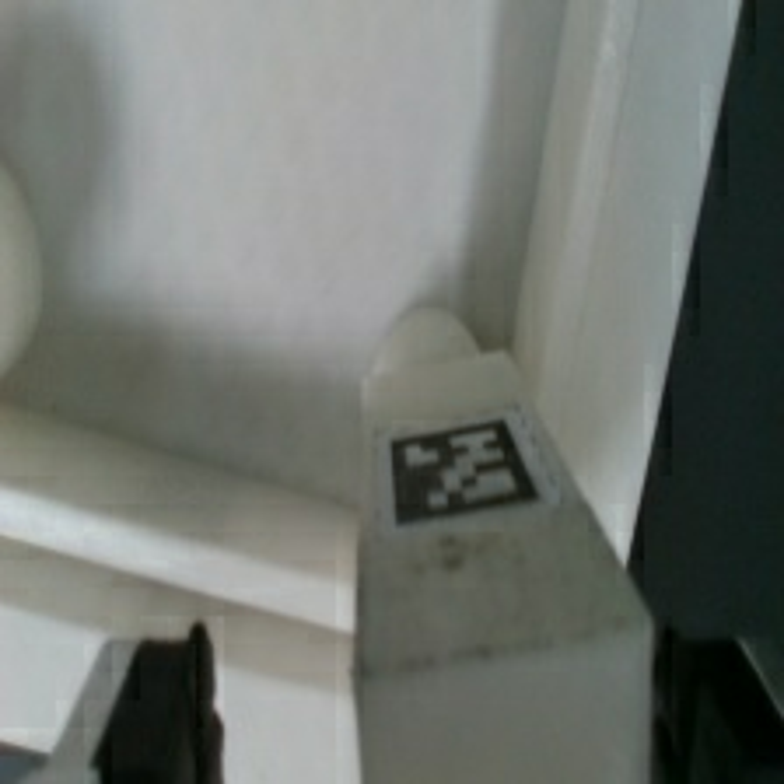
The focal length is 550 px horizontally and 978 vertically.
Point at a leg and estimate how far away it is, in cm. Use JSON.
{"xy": [456, 474], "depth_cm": 8.4}
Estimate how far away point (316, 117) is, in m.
0.131
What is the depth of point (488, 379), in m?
0.107
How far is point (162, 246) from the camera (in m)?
0.133
